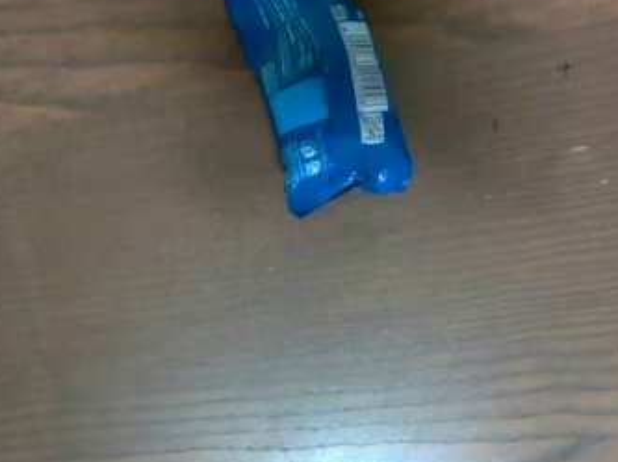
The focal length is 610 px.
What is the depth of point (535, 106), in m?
0.26
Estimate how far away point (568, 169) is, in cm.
26.4
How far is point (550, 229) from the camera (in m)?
0.27
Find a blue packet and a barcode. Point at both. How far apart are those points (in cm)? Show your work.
Blue packet: at (297, 23), depth ≈ 23.3 cm
Barcode: at (360, 47), depth ≈ 23.2 cm
Gap in the image plane ≈ 2.6 cm
Depth gap = 23.3 - 23.2 = 0.1 cm
Straight-line distance = sqrt(gap in the image plane^2 + depth gap^2) = sqrt(2.6^2 + 0.1^2) = 2.6 cm
